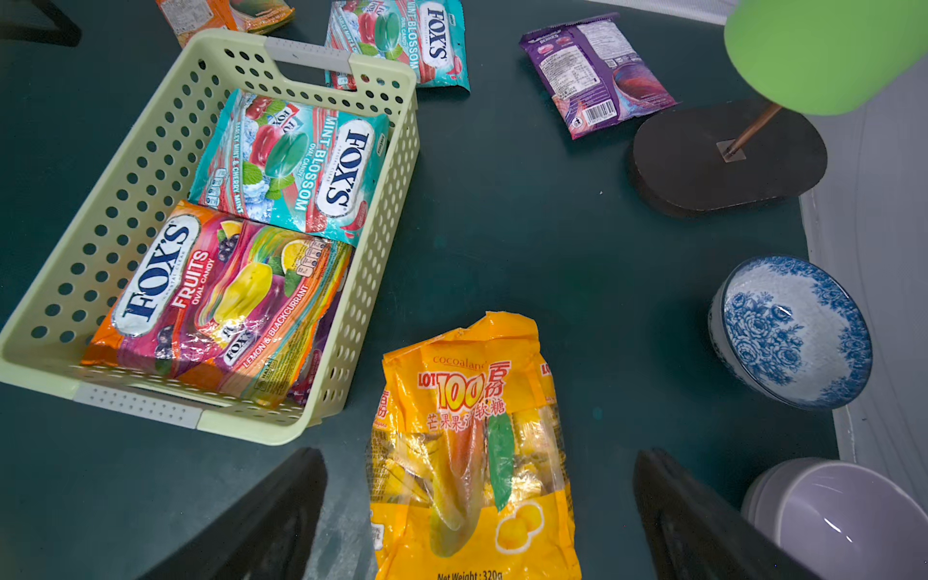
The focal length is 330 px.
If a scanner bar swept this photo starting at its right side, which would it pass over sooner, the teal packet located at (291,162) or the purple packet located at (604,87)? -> The purple packet
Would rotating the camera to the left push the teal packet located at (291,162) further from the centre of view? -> No
